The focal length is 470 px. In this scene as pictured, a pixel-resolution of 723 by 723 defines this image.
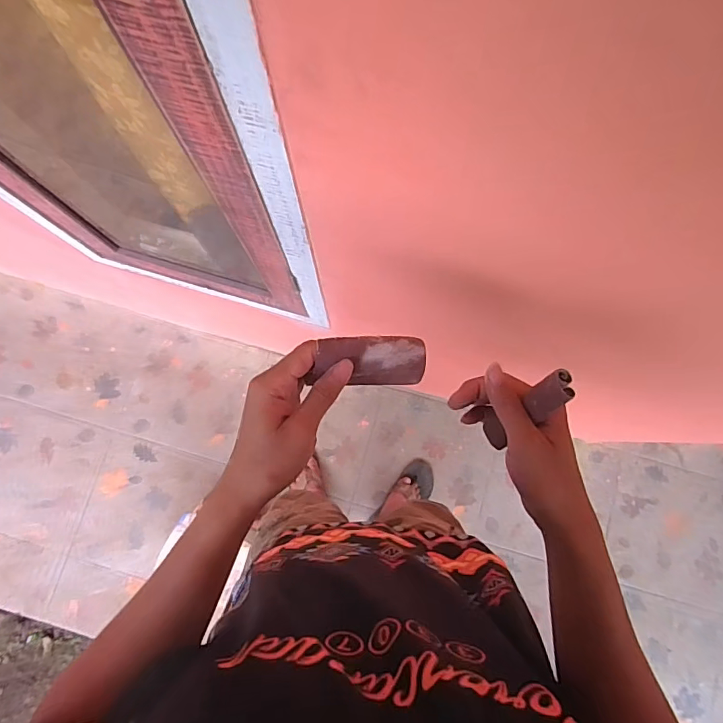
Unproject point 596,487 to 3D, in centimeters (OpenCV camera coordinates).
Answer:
(76.7, 41.0, 152.2)

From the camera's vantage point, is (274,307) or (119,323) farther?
(119,323)

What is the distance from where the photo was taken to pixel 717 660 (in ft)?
4.89

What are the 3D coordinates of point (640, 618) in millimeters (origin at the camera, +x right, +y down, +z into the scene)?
(893, 822, 1490)

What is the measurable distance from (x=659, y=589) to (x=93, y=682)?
1732 millimetres

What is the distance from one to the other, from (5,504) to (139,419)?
0.51 m

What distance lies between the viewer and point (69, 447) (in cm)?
154.9

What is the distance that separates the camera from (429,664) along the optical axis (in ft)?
0.94

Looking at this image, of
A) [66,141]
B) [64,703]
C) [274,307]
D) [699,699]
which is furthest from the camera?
[66,141]

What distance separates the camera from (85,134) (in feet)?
5.37

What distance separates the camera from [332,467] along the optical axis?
1.53 m

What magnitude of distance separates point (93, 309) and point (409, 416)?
1.15m

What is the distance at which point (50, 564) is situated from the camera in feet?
4.95

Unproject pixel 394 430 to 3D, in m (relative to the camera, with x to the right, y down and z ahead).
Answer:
(0.109, 0.230, 1.550)

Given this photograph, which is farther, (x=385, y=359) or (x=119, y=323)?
(x=119, y=323)

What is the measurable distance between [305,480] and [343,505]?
0.511ft

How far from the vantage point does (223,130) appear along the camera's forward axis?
0.38 meters

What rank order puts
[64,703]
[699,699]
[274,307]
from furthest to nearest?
1. [699,699]
2. [274,307]
3. [64,703]

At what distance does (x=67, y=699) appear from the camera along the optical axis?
1.039ft

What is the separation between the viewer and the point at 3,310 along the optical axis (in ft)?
5.30

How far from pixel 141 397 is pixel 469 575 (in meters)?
1.36

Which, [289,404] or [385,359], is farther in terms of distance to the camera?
[385,359]

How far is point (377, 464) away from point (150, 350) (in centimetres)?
87.4
